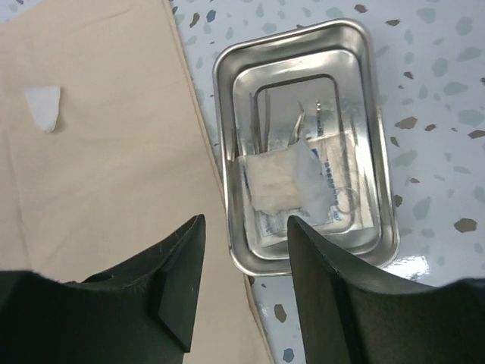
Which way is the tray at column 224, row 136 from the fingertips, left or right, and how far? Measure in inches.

left by 1in

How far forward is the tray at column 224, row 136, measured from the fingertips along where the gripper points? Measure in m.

0.17m

